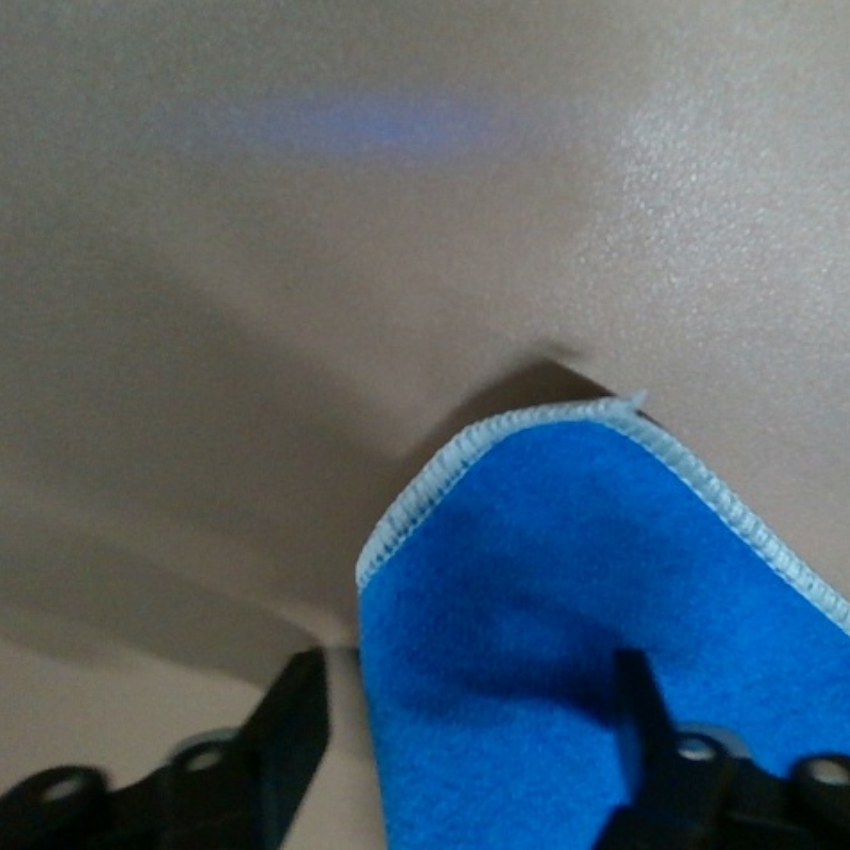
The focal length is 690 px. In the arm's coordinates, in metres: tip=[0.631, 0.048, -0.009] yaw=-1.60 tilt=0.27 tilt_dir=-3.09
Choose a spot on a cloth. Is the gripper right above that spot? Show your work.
Cloth: at (654, 620)
Going straight down, the gripper lands at: (471, 675)
Error right in the image ≈ 0.040 m
Error up in the image ≈ 0.024 m
Image right, in the arm's axes = (cos(yaw), sin(yaw)) = (cos(-1.60), sin(-1.60)) = (-0.029, -1.000)
Image up, in the arm's axes = (-sin(yaw), cos(yaw)) = (1.000, -0.029)
Move = error right × image right + error up × image up = 0.040 × (-0.029, -1.000) + 0.024 × (1.000, -0.029) = (0.023, -0.041) m
Target = tip + move = (0.631, 0.048) + (0.023, -0.041) = (0.654, 0.007) m
Distance to move = √(0.023² + (-0.041)²) = 0.047 m
Lined up (within 0.02 m)? 0.047 ≥ 0.02, so no
